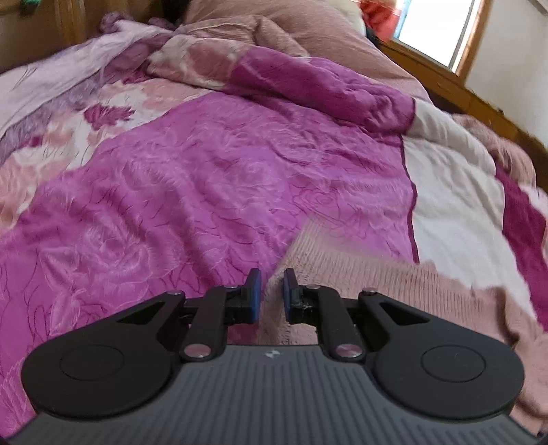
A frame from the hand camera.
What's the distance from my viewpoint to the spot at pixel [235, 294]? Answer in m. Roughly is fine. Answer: 0.10 m from the camera.
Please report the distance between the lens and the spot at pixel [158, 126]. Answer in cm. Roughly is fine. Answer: Somewhere near 35 cm.
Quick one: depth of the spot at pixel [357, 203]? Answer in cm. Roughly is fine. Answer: Estimated at 31 cm.
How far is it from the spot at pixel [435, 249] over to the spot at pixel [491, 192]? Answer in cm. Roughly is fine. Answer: About 31 cm apart.
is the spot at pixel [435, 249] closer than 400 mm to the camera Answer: Yep.
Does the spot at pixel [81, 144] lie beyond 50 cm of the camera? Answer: Nope.
